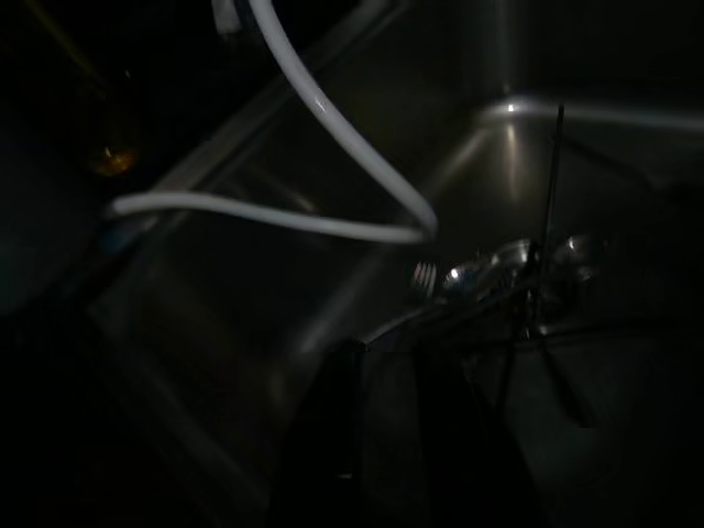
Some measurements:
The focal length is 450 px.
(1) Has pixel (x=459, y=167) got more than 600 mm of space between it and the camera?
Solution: Nope
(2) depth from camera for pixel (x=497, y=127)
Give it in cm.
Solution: 51.4 cm
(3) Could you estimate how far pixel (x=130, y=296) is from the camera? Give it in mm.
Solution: 277 mm
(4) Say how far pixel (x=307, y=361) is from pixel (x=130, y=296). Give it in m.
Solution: 0.172 m
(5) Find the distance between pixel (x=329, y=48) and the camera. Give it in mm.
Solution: 373 mm
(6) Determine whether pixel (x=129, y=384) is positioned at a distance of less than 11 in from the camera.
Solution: Yep
